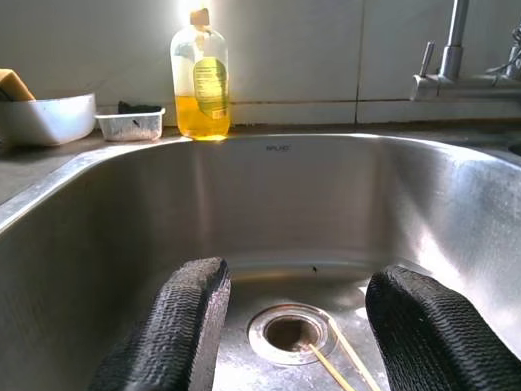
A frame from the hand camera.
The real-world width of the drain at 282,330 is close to 10.1 centimeters.
